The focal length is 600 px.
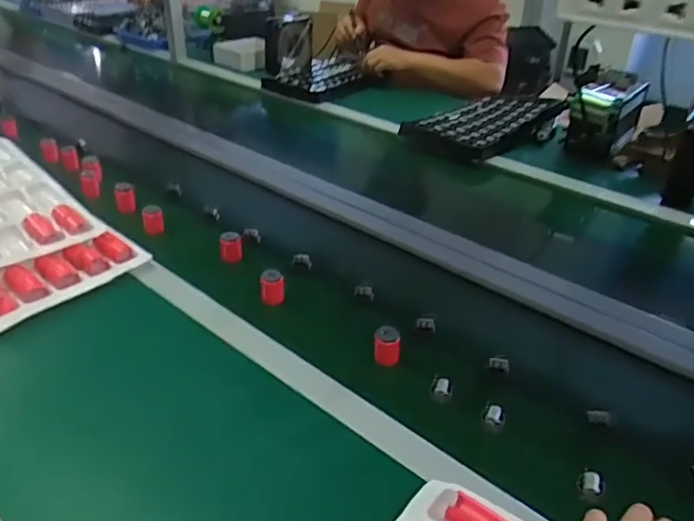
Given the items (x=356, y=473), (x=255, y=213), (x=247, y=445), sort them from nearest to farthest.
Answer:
(x=356, y=473)
(x=247, y=445)
(x=255, y=213)

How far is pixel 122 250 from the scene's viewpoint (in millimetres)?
884

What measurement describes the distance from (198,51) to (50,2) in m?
0.888

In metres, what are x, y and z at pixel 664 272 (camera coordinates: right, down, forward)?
(0.704, 0.026, 1.338)

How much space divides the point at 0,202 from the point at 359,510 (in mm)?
727

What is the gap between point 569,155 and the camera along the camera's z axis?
1302 mm

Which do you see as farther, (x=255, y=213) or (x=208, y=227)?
(x=255, y=213)

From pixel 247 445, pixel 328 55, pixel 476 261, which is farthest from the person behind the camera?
pixel 328 55

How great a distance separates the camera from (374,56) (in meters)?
1.674

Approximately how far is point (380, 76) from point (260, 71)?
353mm

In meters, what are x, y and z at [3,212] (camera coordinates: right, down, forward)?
(-0.523, -0.073, 0.918)

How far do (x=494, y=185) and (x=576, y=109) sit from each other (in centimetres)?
27.8

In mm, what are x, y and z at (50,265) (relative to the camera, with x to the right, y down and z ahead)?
(-413, 7, 841)

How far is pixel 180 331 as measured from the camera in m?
0.781

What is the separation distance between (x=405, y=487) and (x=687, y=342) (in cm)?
49.9

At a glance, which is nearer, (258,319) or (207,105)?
(258,319)

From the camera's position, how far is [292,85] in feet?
5.339

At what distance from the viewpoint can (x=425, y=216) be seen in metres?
2.007

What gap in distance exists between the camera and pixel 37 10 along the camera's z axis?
2.351 m

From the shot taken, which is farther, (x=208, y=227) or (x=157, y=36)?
(x=157, y=36)

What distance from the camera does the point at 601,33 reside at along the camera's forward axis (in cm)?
251.6

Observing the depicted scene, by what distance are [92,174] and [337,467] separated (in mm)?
741

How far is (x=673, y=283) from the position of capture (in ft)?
4.343
